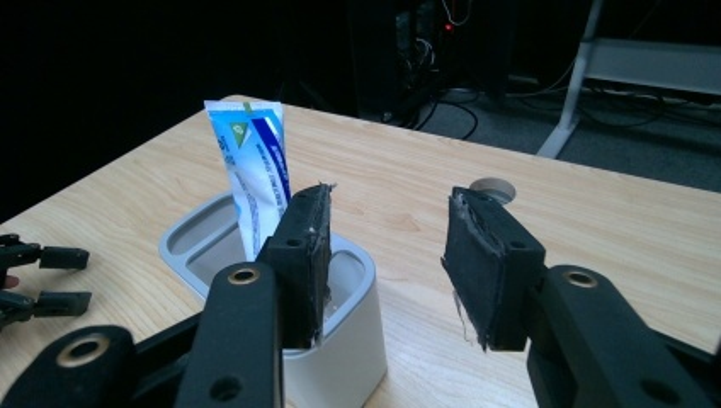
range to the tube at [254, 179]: 22.0cm
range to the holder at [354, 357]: 21.6cm
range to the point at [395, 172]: 45.9cm
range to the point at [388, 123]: 175.2cm
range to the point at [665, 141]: 145.9cm
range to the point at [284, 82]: 149.7cm
